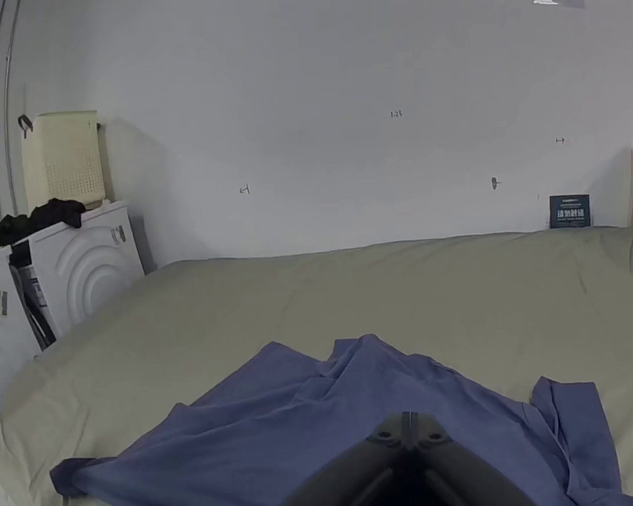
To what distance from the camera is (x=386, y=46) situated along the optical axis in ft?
3.39

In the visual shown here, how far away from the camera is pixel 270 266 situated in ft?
3.73

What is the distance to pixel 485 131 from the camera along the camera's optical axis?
39.92 inches

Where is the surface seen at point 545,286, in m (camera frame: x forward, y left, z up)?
(0.586, -0.484, -0.070)

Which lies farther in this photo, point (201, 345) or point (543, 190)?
point (543, 190)

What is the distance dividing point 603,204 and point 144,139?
6.622 feet

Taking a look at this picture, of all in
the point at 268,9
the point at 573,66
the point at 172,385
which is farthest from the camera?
the point at 268,9

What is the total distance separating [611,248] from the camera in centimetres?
66.6

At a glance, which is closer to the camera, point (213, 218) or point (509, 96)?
point (509, 96)

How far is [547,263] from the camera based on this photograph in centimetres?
69.2

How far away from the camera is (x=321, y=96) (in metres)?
1.16

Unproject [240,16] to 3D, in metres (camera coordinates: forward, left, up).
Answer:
(1.148, 0.381, 0.955)

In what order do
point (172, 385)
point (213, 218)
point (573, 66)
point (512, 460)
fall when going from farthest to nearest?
1. point (213, 218)
2. point (573, 66)
3. point (172, 385)
4. point (512, 460)

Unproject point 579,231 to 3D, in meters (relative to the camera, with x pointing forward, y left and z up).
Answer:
(0.872, -0.880, 0.089)

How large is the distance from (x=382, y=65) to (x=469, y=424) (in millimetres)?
1145

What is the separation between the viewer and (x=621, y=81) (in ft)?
2.51

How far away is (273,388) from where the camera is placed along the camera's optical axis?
1.588 feet

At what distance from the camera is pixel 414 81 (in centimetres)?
104.2

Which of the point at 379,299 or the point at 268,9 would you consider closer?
the point at 379,299

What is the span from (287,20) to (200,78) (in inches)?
17.00

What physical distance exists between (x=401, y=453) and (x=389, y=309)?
1.968 ft

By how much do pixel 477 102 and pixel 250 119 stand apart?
85.9cm

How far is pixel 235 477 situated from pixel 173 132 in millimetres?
1420
